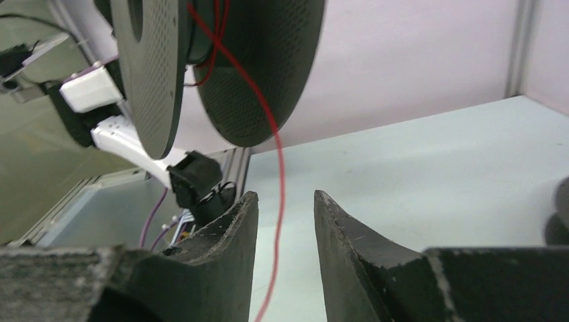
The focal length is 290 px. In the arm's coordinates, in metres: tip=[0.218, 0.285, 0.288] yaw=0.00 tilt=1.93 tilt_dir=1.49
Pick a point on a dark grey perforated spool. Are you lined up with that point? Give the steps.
Dark grey perforated spool: pixel (151, 36)
Spot straight below the gripper: below the image
Error right in the image ≈ -0.047 m
Error up in the image ≈ 0.025 m
Image right, in the arm's axes = (cos(yaw), sin(yaw)) = (cos(0.00), sin(0.00)) = (1.000, 0.000)
Image up, in the arm's axes = (-sin(yaw), cos(yaw)) = (0.000, 1.000)
Move = error right · image right + error up · image up = -0.047 · (1.000, 0.000) + 0.025 · (0.000, 1.000) = (-0.047, 0.025) m
Goal = tip + move = (0.218, 0.285) + (-0.047, 0.025) = (0.171, 0.310) m
Distance to move = √((-0.047)² + 0.025²) = 0.053 m
Lined up (within 0.02 m)? 0.053 ≥ 0.02, so no
